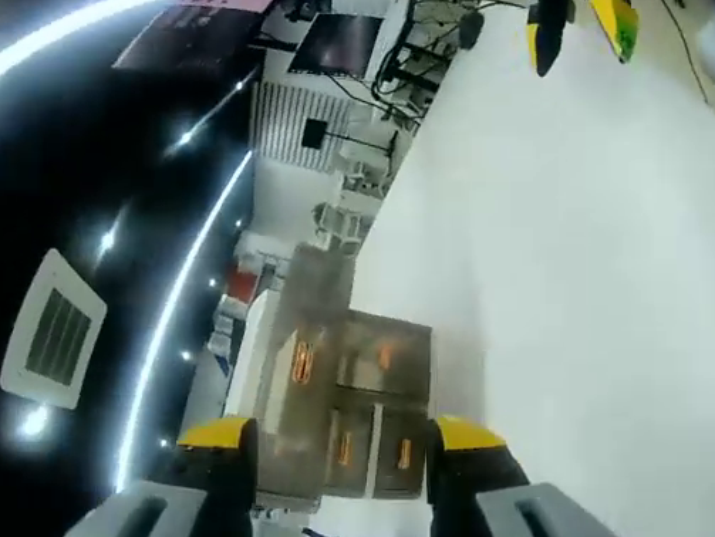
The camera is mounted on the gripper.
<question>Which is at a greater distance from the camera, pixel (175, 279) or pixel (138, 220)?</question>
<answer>Pixel (175, 279).</answer>
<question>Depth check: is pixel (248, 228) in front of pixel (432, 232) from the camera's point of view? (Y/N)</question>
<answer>N.</answer>
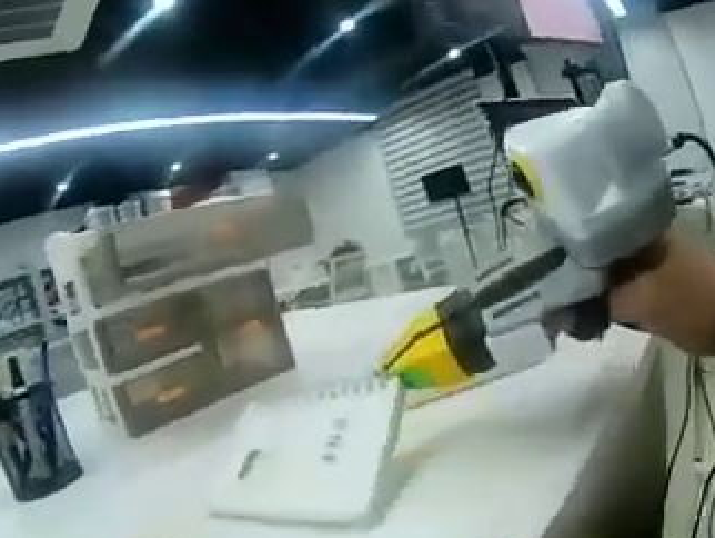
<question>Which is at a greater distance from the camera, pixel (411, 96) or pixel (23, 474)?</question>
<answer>Pixel (411, 96).</answer>
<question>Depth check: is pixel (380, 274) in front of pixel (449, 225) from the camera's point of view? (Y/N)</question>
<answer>Y.</answer>
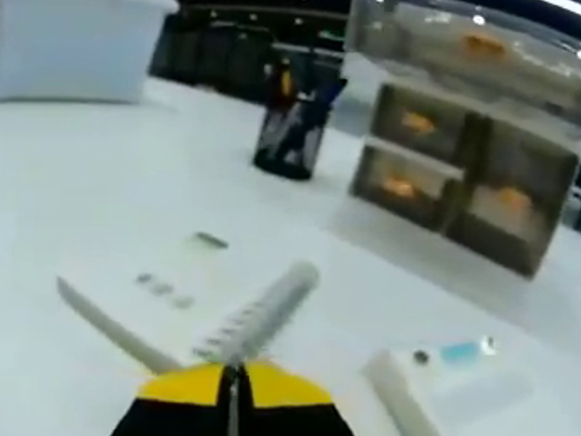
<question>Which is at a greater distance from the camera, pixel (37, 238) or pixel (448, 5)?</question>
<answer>Pixel (448, 5).</answer>
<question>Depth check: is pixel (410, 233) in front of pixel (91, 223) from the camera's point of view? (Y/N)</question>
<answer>N.</answer>
